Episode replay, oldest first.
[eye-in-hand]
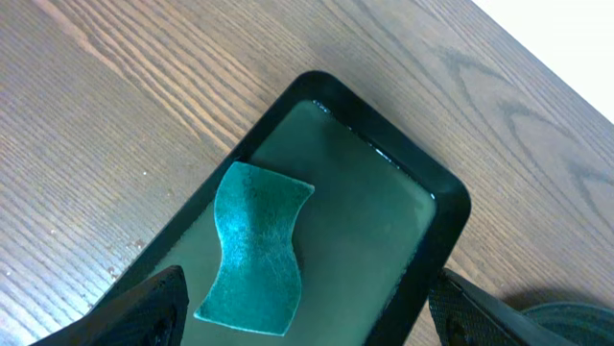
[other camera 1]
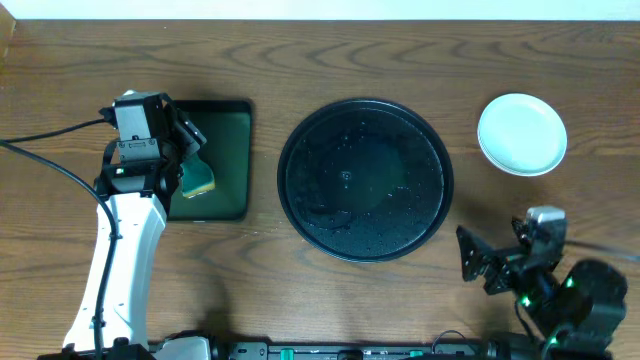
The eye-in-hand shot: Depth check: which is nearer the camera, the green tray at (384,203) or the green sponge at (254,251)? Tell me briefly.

The green sponge, by the look of it.

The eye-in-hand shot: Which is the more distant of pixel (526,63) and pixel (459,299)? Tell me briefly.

Pixel (526,63) is deeper.

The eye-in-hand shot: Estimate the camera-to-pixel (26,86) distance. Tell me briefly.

Estimated at 239 mm.

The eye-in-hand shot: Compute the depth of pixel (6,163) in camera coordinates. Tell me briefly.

It's 225 mm away.

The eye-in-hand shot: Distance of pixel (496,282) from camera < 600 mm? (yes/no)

yes

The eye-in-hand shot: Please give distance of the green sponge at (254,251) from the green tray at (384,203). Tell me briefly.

~129 mm

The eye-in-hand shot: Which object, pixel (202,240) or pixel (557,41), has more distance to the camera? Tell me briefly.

Pixel (557,41), I'd say.

